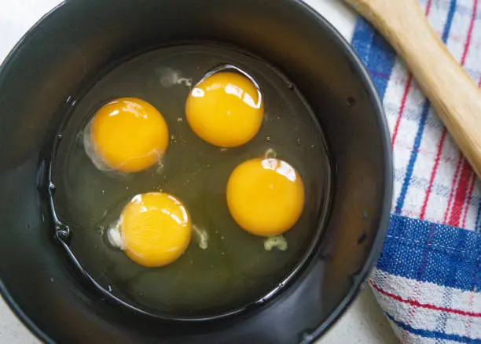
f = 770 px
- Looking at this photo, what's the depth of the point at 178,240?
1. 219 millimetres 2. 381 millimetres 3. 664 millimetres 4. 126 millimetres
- 2. 381 millimetres
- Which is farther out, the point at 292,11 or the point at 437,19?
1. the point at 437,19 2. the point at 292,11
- 1. the point at 437,19
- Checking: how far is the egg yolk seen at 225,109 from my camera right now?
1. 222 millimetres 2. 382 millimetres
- 2. 382 millimetres
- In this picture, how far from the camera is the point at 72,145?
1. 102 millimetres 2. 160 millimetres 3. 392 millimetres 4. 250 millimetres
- 3. 392 millimetres
